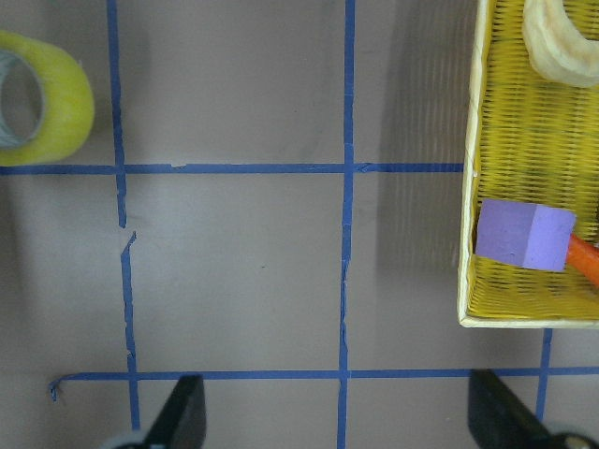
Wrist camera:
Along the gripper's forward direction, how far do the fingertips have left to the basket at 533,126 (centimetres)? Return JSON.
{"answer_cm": 31.0}
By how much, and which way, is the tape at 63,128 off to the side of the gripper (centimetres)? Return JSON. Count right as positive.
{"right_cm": -22.0}
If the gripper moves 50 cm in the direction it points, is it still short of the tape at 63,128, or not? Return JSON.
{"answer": false}
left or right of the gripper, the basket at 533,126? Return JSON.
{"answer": "right"}
